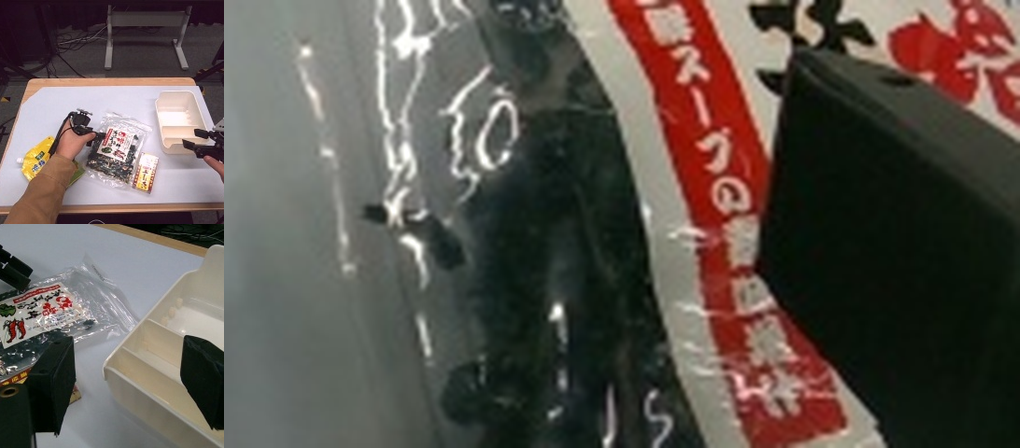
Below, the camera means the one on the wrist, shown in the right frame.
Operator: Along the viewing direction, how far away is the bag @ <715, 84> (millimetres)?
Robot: Looks like 127 mm.
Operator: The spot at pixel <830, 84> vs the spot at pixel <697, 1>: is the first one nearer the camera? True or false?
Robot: True.
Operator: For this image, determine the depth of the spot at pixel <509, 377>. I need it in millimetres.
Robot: Around 109 mm.
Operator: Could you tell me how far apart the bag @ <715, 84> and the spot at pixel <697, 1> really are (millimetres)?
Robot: Roughly 12 mm.
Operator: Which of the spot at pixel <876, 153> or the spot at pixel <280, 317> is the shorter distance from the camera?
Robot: Closer: the spot at pixel <876, 153>
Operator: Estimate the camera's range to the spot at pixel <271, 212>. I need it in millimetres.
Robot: Approximately 117 mm.
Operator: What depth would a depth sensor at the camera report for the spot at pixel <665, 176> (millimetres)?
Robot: Maybe 120 mm.
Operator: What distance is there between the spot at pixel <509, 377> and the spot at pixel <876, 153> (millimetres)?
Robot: Around 44 mm, point to point.
